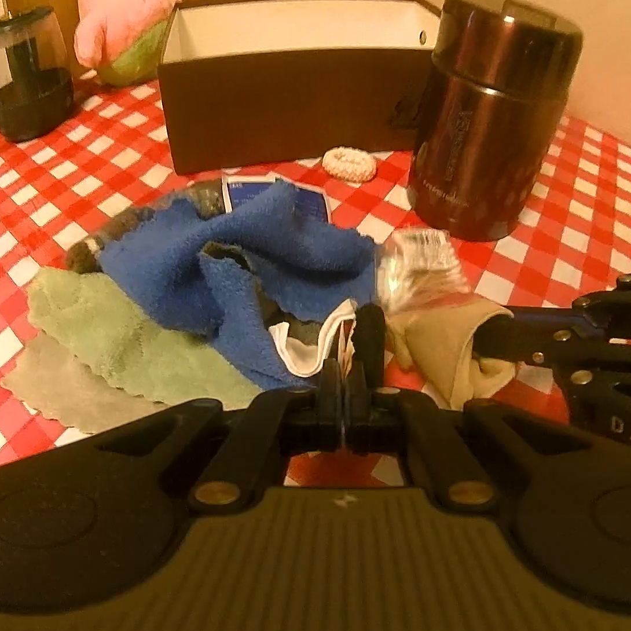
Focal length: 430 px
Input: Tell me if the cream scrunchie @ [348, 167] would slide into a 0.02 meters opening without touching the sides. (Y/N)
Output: N
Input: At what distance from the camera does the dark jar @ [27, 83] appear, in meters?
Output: ~0.395 meters
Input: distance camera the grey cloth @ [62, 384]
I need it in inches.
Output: ~9.1 inches
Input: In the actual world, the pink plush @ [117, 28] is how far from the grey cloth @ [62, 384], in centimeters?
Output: ~45.5 centimeters
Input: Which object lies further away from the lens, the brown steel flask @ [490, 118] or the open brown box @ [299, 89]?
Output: The open brown box
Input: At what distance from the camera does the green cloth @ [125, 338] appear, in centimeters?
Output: ~24.1 centimeters
